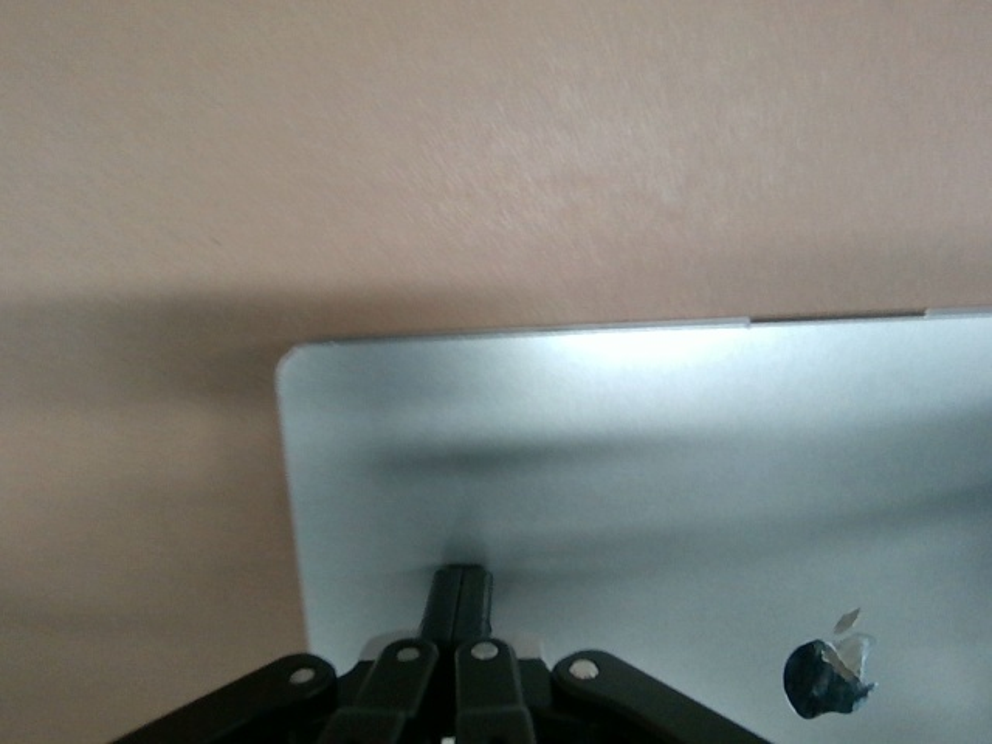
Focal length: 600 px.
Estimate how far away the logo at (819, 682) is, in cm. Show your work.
Physical span ≈ 3.1 cm
Opposite edges: (789, 703), (870, 648)
Span in pixels = √((870 − 789)² + (703 − 648)²) = 98 px
Depth = focal length × physical span ÷ span in pixels = 600 × 3.1 ÷ 98 = 19.0 cm
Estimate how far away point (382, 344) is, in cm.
15.3
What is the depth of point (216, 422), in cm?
15.7
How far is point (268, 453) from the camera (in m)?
0.160
